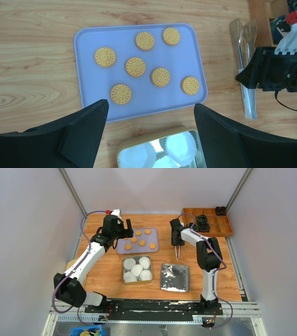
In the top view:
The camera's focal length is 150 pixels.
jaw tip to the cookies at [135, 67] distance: 227 mm
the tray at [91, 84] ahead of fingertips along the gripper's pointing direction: 138 mm
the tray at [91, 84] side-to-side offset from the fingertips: 138 mm left
